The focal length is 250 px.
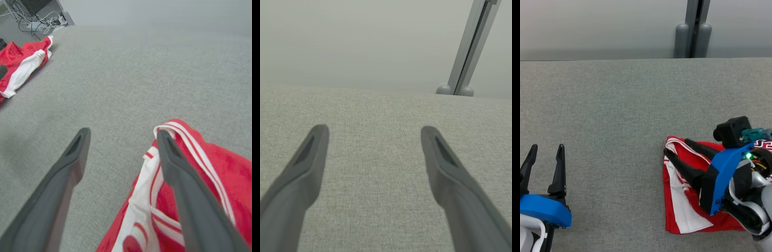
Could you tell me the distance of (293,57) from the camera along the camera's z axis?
643mm

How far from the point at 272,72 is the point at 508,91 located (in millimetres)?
695

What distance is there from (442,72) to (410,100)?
0.36 metres

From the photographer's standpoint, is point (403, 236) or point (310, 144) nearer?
point (310, 144)

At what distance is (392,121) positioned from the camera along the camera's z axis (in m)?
0.31

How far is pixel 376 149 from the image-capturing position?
0.855 ft

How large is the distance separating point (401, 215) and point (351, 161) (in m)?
0.07

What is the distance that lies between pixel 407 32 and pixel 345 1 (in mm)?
170

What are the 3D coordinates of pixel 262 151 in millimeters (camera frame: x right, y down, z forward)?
(-123, 26, 242)

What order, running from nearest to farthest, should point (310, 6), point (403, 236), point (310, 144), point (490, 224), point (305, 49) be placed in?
1. point (490, 224)
2. point (310, 144)
3. point (403, 236)
4. point (310, 6)
5. point (305, 49)

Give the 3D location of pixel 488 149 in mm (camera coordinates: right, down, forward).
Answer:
(118, 27, 284)

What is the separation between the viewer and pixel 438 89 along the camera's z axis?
2.367 feet

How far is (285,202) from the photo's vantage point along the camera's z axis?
0.07 m

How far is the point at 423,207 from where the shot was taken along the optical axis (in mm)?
211

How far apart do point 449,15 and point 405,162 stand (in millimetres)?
485

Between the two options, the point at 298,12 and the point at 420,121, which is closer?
the point at 420,121

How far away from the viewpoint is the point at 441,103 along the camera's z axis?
378 millimetres

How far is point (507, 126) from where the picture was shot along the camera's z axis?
33.5cm

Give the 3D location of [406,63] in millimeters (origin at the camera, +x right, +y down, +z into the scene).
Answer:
(57, -171, 668)

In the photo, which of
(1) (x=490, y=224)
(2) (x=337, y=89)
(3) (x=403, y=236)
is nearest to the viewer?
(1) (x=490, y=224)

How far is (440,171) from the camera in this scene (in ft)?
0.26

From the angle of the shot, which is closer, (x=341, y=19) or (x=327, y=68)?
(x=341, y=19)

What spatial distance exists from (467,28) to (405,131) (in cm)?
45.4
